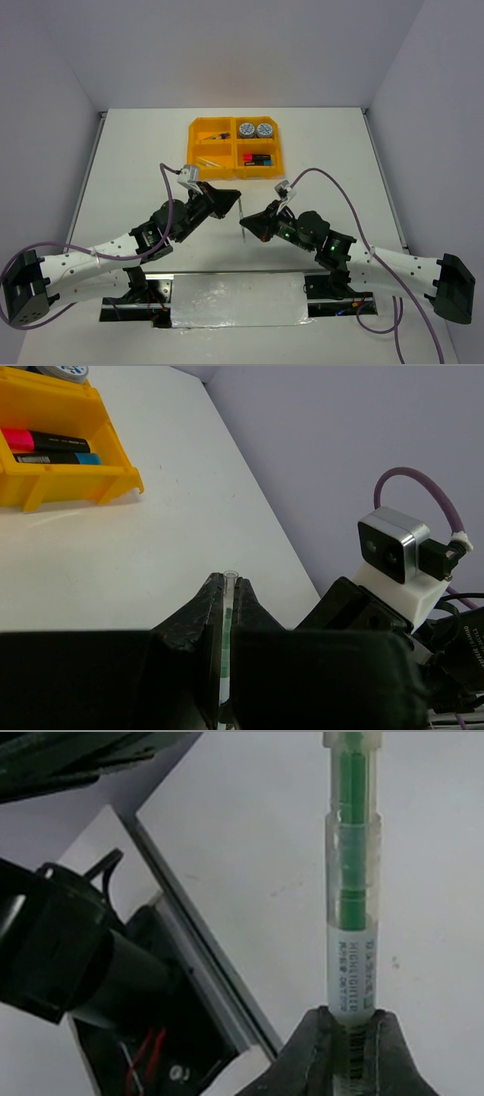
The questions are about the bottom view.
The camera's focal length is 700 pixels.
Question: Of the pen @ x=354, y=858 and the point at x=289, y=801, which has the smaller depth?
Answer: The pen @ x=354, y=858

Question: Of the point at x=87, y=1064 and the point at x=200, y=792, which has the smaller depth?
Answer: The point at x=87, y=1064

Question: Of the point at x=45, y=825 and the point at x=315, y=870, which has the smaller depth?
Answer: The point at x=315, y=870

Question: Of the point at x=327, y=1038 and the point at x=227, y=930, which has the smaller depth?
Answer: The point at x=327, y=1038

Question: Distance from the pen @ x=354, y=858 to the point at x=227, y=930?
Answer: 397 mm

